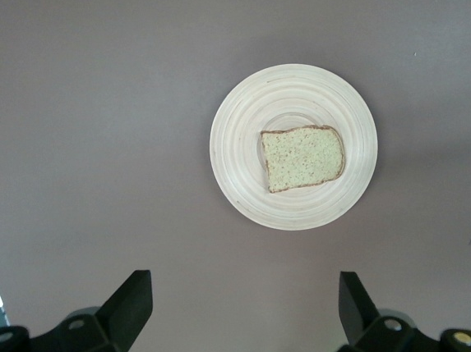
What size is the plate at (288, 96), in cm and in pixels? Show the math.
True size ≈ 30.8 cm
Edges: (293, 64), (293, 230)
Size in the image = 230 - 64 = 166 px
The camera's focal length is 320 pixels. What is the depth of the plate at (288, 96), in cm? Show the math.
Distance = focal length × true size / size in the image = 320 × 30.8 / 166 = 59.4 cm
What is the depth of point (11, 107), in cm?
63.9
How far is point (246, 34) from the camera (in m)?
0.583
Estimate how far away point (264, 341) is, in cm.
70.3
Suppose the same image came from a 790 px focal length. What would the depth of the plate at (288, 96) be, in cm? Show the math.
Distance = focal length × true size / size in the image = 790 × 30.8 / 166 = 146.6 cm
